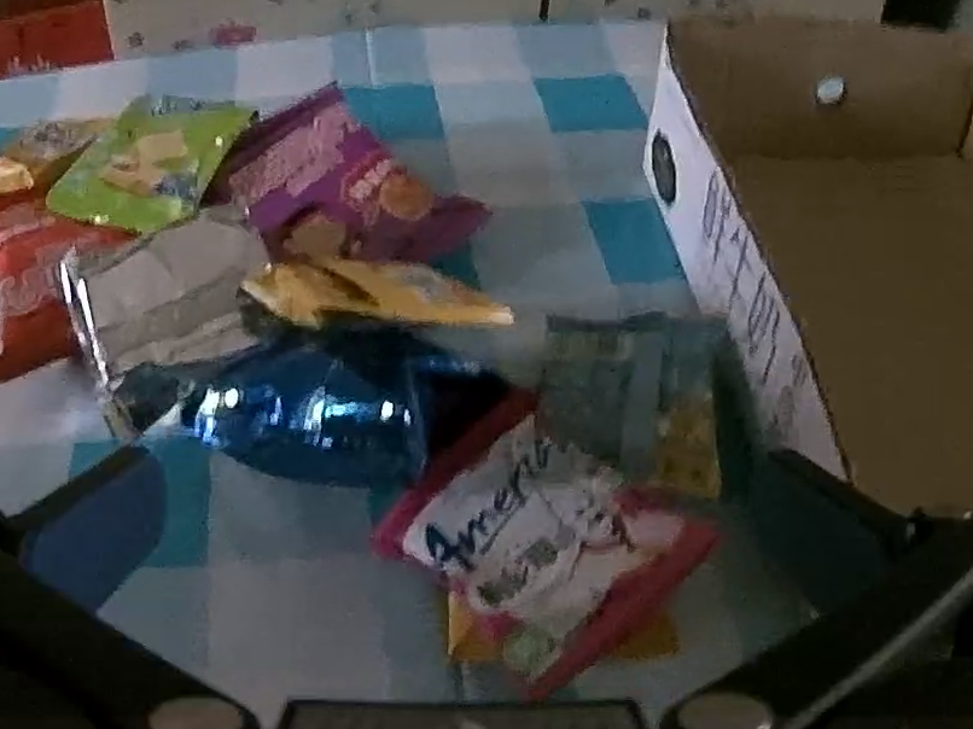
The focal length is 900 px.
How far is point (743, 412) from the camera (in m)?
0.313
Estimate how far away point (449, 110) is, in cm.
46.7
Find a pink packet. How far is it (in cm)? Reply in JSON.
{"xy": [554, 558], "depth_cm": 24.3}
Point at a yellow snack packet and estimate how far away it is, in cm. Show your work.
Pixel: (299, 290)
Endpoints: (248, 293), (477, 291)
Span in pixels = √((477 − 248)² + (293 − 291)²) = 229 px
Actual span ≈ 7.8 cm
Depth = focal length × actual span / span in pixels = 900 × 7.8 / 229 = 30.7 cm
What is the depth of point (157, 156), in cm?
37.2
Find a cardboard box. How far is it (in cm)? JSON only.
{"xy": [956, 324], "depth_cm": 34.8}
